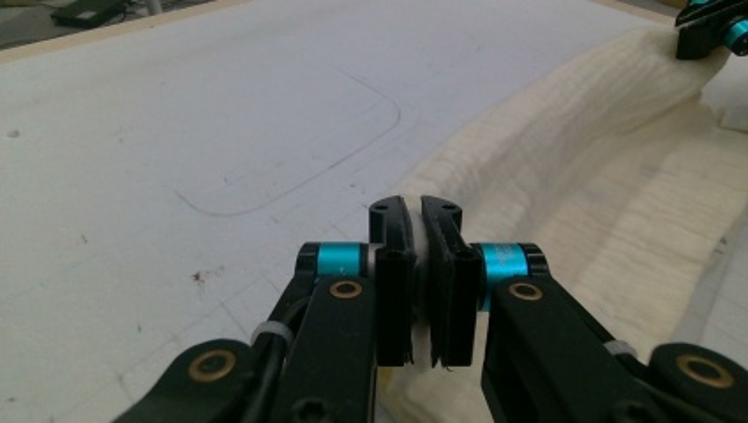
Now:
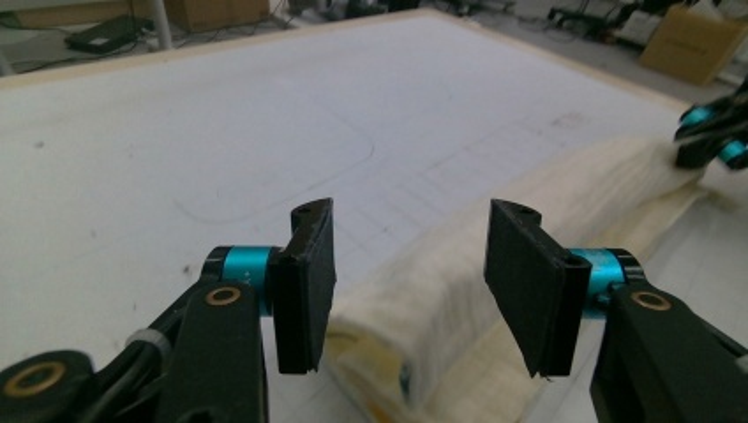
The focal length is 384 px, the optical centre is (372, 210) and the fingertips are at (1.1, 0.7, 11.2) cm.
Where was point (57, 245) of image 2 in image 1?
[42, 255]
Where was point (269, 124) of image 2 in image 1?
[276, 92]
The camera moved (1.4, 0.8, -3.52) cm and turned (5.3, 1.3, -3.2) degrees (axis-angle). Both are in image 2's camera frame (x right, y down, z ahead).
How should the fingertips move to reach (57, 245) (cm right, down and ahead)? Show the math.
Match in image 1: (42, 255)
Lens distortion: small
With the camera's turn undone = (42, 255) rotated by (-5.3, -1.3, 3.2) degrees = (19, 273)
Disparity in x = 19 - 57 = -38 px
Pixels from centre = 19 - 372 = -353 px
Depth = (focal length · move right - pixels from centre · move ahead) / disparity = (384 · 1.4 - (-353) · (-3.52)) / (-38) = (537.6 - 1242.56) / (-38) = -704.96 / (-38) = 18.6 cm
Right of the camera ≈ -15.5 cm
Down from the camera ≈ 1.8 cm
Offset = (right, down, depth) - fingertips = (-15.5, 1.8, 18.6) - (1.1, 0.7, 11.2) = (-16.6, 1.1, 7.4) cm
Between the fingers? no
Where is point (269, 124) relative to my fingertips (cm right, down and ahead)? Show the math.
Match in image 1: (276, 92)
Lens distortion: small
With the camera's turn undone = (276, 92) rotated by (-5.3, -1.3, 3.2) degrees = (275, 124)
Disparity in x = 275 - 269 = 6 px, too small to triangulate
Estimated depth ≈ 29.5 cm
Right of the camera = (x - centre x) · depth / focal length = (269 - 372) · 29.5 / 384 = -7.9 cm
Down from the camera = (y - centre y) · depth / focal length = (124 - 210) · 29.5 / 384 = -6.6 cm
Offset = (right, down, depth) - fingertips = (-7.9, -6.6, 29.5) - (1.1, 0.7, 11.2) = (-9.0, -7.3, 18.3) cm
Between the fingers? no
